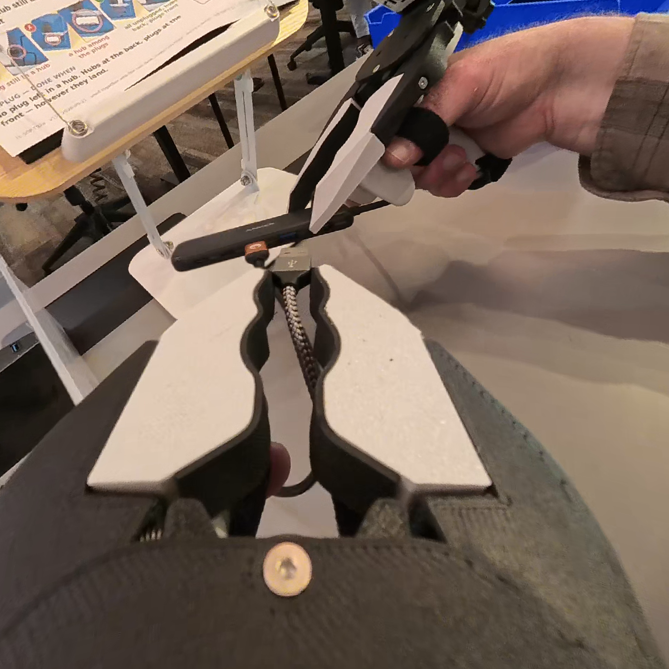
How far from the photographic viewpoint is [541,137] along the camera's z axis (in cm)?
26.6

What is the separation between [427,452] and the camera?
0.236ft

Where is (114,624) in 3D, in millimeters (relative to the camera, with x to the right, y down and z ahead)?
(-26, 33, 44)

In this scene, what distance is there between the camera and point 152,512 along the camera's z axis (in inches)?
2.35

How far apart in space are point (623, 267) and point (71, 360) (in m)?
0.40

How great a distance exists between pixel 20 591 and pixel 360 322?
3.12 inches

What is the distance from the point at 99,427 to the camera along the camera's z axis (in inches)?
2.70

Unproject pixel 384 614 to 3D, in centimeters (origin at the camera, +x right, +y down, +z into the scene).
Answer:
(0.5, 3.2, 4.9)

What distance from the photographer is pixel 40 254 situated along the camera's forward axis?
6.278ft

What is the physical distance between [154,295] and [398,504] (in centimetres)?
37.8

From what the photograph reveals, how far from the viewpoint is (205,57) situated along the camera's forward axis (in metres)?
0.26

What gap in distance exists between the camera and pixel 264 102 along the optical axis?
254.8cm

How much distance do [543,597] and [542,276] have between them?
29.1cm

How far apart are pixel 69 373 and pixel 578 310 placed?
1.076ft

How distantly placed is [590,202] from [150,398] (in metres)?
0.39

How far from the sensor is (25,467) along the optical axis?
0.06 meters

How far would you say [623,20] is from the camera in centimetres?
22.3

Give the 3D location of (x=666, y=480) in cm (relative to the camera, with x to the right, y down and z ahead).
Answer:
(16.2, 7.0, 22.1)
